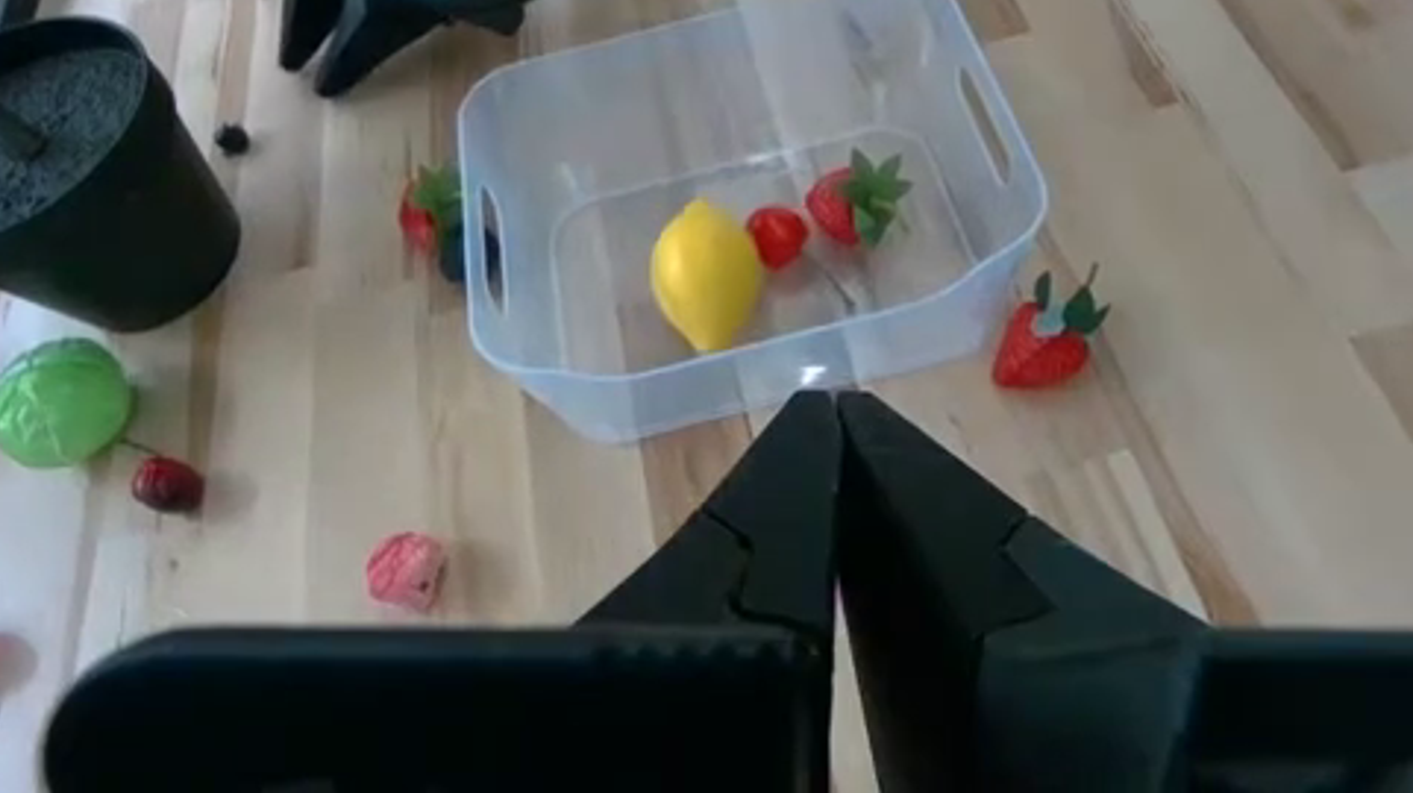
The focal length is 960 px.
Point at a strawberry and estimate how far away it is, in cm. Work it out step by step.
Pixel: (1044, 336)
Edge pixels: (1013, 311), (1089, 344)
Size in the image = sqrt((1089 - 1013)^2 + (344 - 311)^2) = 83 px
Physical size ≈ 2.9 cm
Distance = focal length * physical size / size in the image = 960 * 2.9 / 83 = 33.5 cm
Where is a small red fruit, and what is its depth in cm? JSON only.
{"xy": [171, 486], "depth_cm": 36.3}
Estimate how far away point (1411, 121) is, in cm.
39.5
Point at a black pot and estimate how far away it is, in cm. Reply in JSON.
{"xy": [118, 256], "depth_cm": 38.5}
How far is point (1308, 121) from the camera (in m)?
0.402
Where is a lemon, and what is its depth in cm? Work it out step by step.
Pixel: (706, 265)
Edge pixels: (661, 231), (748, 318)
Size in the image = sqrt((748 - 661)^2 + (318 - 231)^2) = 123 px
Physical size ≈ 4.6 cm
Distance = focal length * physical size / size in the image = 960 * 4.6 / 123 = 35.9 cm
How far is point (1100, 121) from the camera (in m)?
0.416
